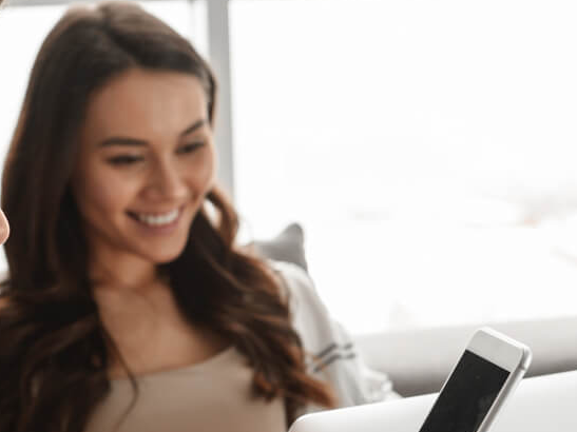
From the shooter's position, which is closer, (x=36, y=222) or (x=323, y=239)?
(x=36, y=222)

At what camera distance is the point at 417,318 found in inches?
112

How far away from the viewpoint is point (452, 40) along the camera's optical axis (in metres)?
2.70

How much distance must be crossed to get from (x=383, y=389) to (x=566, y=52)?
3.85 ft

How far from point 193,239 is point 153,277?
3.3 inches

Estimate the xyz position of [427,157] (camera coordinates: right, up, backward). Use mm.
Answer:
(307, 130, -2754)

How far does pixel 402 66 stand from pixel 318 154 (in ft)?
0.86

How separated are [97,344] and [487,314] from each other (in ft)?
4.73

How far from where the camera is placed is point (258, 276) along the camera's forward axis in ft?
5.93

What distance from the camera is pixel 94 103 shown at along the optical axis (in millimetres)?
1645

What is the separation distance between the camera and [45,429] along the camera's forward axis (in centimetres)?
153

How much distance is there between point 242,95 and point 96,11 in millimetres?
929

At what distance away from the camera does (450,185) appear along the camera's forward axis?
109 inches

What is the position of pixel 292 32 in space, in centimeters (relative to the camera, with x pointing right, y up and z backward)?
(1, 39, -261)

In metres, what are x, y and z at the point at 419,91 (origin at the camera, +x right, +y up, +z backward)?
(0.28, 0.27, -2.71)

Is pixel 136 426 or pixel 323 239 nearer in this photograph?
pixel 136 426

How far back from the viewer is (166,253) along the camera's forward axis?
169cm

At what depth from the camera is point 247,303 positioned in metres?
1.76

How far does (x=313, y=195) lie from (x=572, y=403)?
1.56 metres

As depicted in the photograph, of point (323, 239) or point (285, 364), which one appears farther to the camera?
point (323, 239)

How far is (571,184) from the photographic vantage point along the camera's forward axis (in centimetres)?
284
